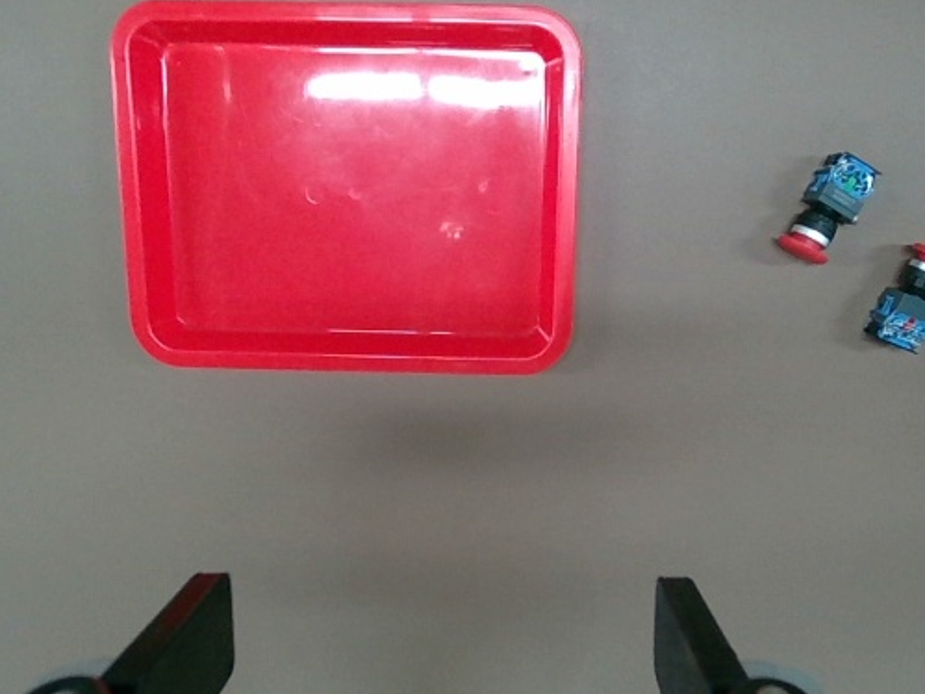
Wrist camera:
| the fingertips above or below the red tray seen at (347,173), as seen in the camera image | below |
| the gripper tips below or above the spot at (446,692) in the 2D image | above |
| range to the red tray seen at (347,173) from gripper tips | 428 millimetres |
